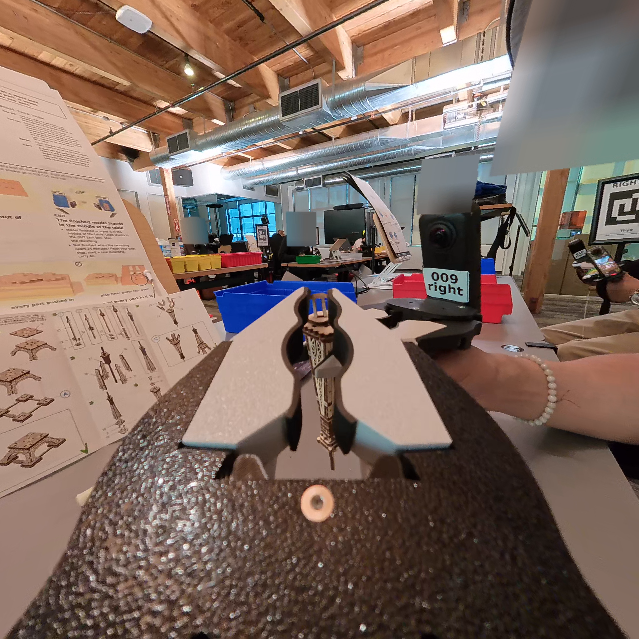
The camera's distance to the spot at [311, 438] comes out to 0.3 m.
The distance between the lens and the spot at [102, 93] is 4.1 m.
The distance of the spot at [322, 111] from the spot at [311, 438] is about 4.1 m.
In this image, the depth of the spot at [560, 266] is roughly 3.9 m.
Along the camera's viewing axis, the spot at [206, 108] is 4.1 m out.
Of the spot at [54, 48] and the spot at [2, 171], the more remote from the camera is the spot at [54, 48].
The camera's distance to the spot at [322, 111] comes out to 3.4 m.
